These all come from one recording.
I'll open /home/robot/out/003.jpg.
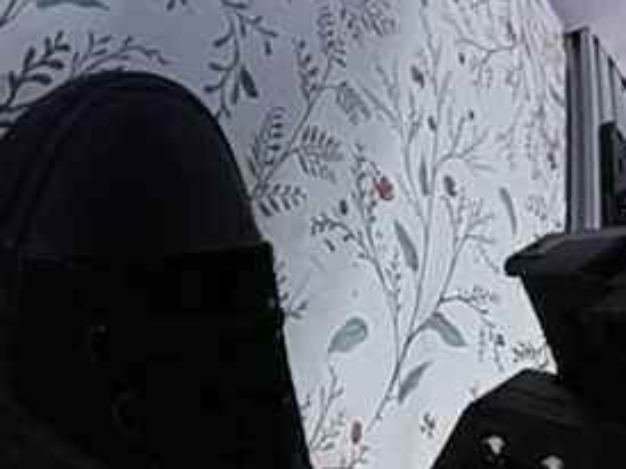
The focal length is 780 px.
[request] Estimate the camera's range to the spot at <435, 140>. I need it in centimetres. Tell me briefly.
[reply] About 37.2 centimetres.
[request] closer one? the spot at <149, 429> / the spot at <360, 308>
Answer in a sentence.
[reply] The spot at <149, 429> is closer.
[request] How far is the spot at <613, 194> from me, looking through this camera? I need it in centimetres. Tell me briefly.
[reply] Maybe 53.0 centimetres.
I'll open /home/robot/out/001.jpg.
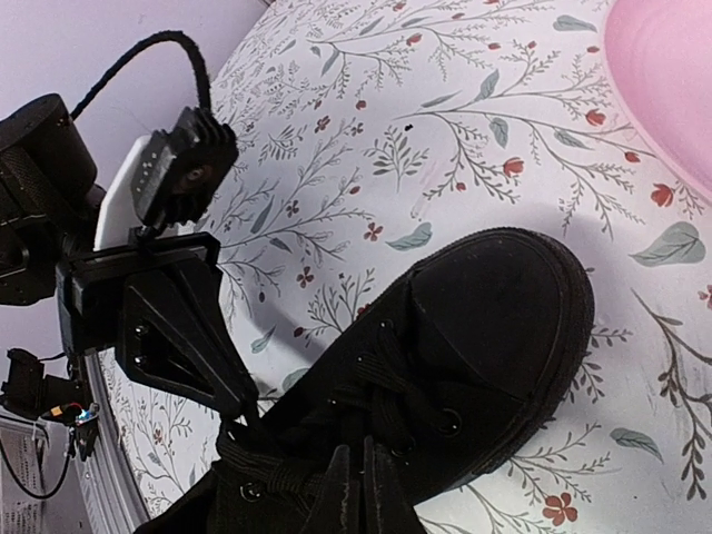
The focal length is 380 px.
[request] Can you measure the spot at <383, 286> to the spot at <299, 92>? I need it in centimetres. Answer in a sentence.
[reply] It comes to 24.2 centimetres.
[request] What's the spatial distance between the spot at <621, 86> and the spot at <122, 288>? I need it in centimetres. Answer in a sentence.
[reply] The distance is about 24.8 centimetres.
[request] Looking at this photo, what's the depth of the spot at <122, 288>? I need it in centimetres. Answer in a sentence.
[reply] That's 15.7 centimetres.
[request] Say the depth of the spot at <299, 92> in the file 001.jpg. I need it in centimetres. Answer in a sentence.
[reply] The spot at <299, 92> in the file 001.jpg sits about 34.7 centimetres away.
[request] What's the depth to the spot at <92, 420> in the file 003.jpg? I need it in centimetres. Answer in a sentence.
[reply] It's about 15.4 centimetres away.
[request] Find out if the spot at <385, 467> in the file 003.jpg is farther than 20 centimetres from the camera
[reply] yes
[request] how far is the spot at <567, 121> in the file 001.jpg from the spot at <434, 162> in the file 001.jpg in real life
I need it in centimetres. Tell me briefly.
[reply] Looks like 8.0 centimetres.
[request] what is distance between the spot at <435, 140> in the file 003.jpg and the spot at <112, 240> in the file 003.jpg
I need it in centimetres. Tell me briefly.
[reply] approx 23.3 centimetres
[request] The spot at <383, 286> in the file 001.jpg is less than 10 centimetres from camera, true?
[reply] no
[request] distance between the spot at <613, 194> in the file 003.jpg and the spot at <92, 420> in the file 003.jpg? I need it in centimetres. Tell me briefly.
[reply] Somewhere around 46.2 centimetres.
